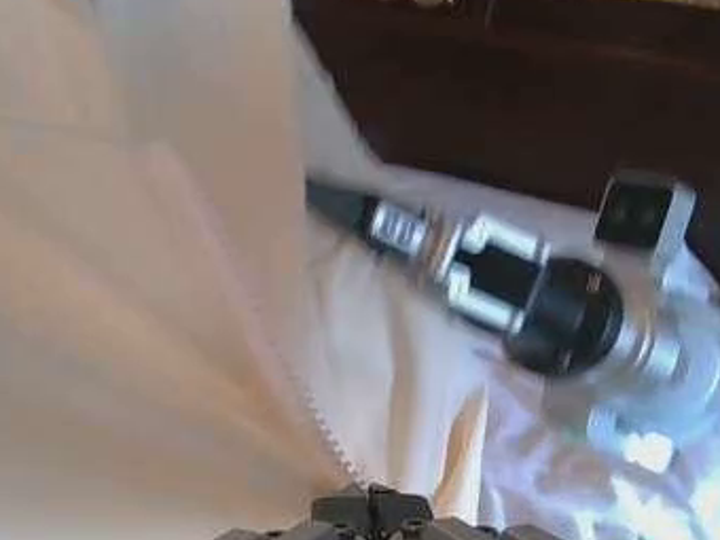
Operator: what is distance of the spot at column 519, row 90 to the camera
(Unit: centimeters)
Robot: 181.8
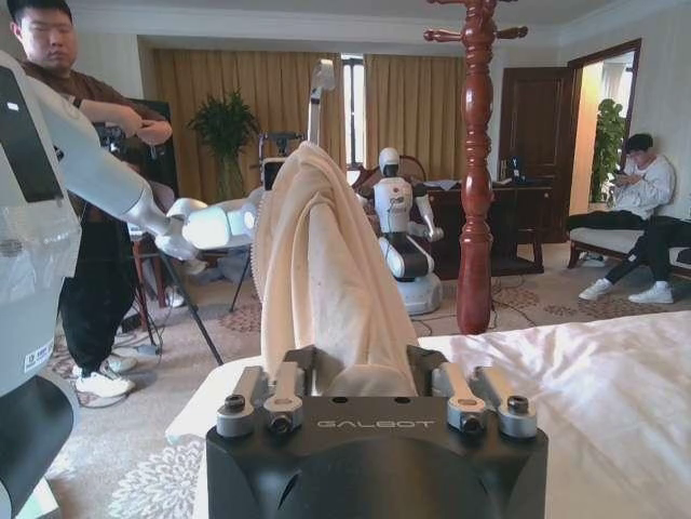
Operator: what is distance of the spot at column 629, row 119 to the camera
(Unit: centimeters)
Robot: 410.8
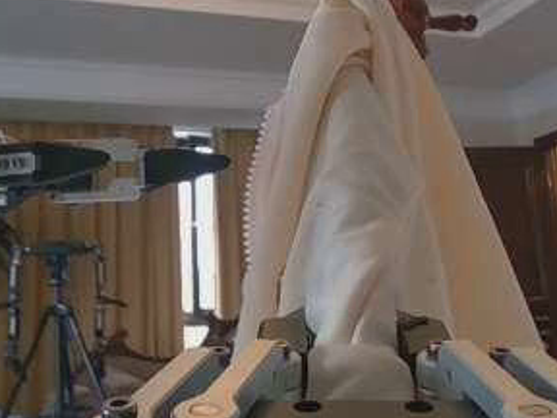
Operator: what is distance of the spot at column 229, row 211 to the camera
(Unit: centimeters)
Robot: 543.5
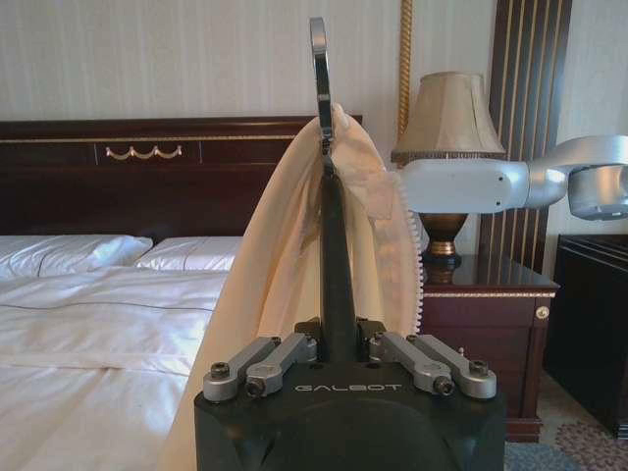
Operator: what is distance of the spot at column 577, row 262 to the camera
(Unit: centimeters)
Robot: 167.3
